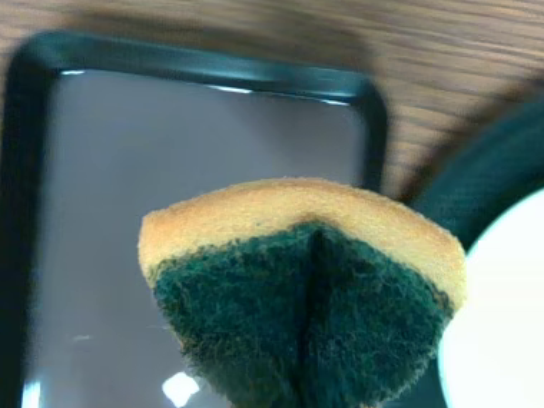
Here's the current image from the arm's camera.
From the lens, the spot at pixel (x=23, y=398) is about 263 mm away.
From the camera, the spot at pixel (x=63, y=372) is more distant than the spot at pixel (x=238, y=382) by 193 mm.
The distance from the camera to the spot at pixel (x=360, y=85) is 234 mm.
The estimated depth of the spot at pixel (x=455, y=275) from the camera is 75 mm.
